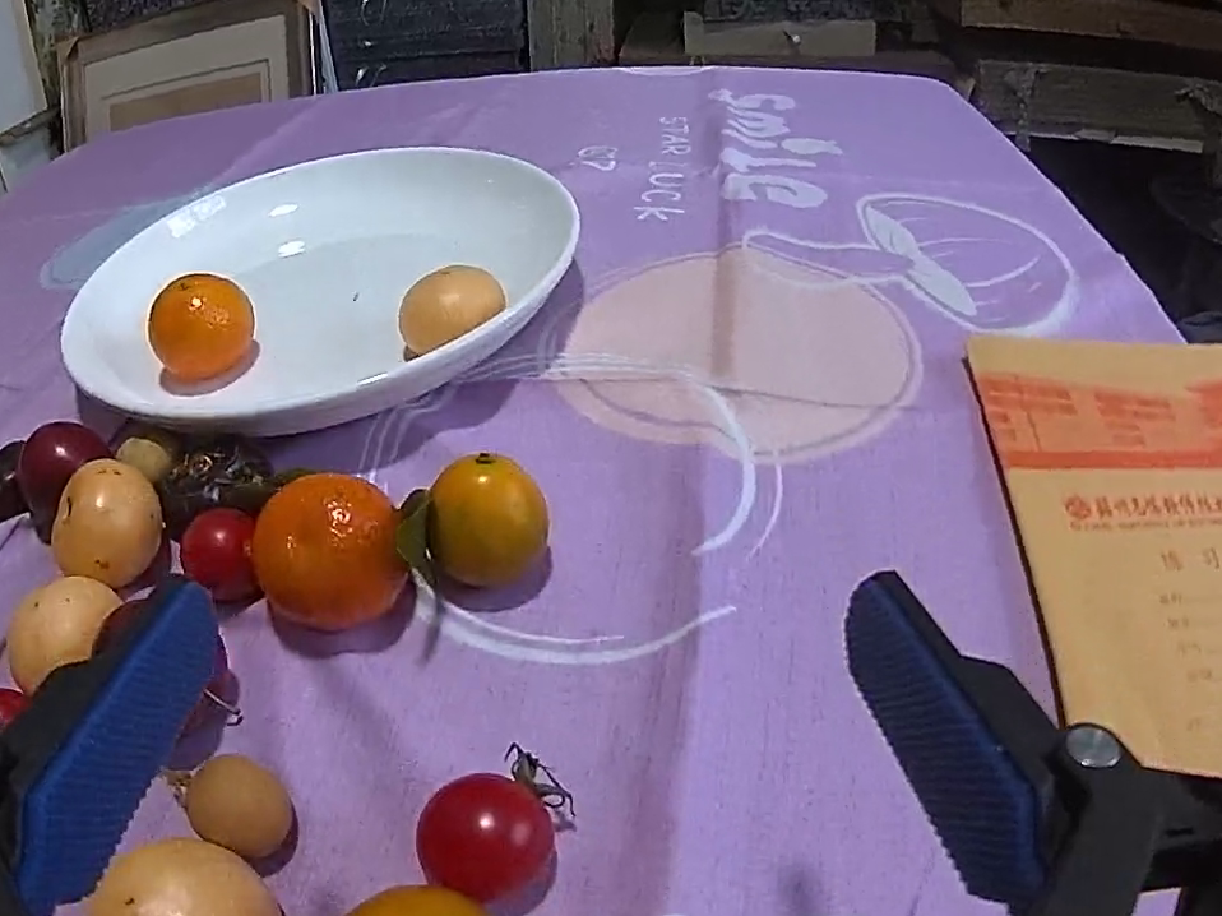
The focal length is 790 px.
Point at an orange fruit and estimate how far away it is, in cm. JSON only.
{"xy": [324, 547], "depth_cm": 20.4}
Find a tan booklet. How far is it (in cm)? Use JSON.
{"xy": [1175, 651], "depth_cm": 16.0}
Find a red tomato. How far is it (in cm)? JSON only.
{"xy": [487, 829], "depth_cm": 14.4}
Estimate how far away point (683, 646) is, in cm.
20.6
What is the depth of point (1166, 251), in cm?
107.9
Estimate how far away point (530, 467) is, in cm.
27.2
